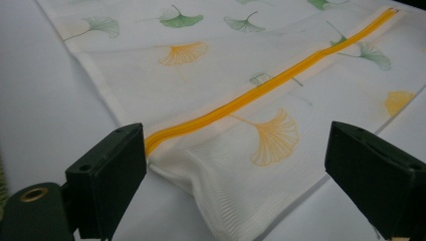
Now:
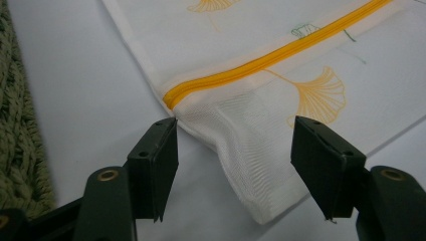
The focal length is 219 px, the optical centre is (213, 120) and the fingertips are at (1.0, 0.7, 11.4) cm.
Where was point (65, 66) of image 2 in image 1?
[40, 127]
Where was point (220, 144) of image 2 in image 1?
[193, 182]
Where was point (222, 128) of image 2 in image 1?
[194, 169]
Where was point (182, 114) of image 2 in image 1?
[157, 161]
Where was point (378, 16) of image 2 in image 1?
[320, 66]
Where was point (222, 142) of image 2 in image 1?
[195, 180]
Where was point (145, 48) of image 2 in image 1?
[120, 104]
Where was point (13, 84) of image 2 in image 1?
out of view
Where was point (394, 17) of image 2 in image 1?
[333, 67]
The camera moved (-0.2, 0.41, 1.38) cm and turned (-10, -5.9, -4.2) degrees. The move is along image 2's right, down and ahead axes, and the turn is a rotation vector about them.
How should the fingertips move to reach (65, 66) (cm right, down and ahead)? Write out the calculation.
In image 1: (40, 127)
Lens distortion: small, but the point shifts too little to triangulate reliably
Depth: about 15.2 cm
Right of the camera = (x - centre x) * depth / focal length = (65 - 213) * 15.2 / 219 = -10.3 cm
Down from the camera = (y - centre y) * depth / focal length = (66 - 120) * 15.2 / 219 = -3.7 cm
From the fingertips = (right, down, depth) - fingertips = (-10.3, -3.7, 15.2) - (1.0, 0.7, 11.4) = (-11.3, -4.4, 3.8) cm
Would the fingertips close on that exact spot? no
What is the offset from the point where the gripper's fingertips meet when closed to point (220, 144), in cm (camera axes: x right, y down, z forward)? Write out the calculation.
In image 1: (193, 182)
Lens distortion: small
Corrected for the turn = (193, 182) rotated by (10, 5.9, 4.2) degrees = (213, 141)
Parallax in x = 213 - 220 = -7 px, too small to triangulate
Depth: about 10.4 cm
Right of the camera = (x - centre x) * depth / focal length = (220 - 213) * 10.4 / 219 = 0.3 cm
Down from the camera = (y - centre y) * depth / focal length = (144 - 120) * 10.4 / 219 = 1.1 cm
From the fingertips = (right, down, depth) - fingertips = (0.3, 1.1, 10.4) - (1.0, 0.7, 11.4) = (-0.7, 0.4, -1.0) cm
Would the fingertips close on that exact spot? yes
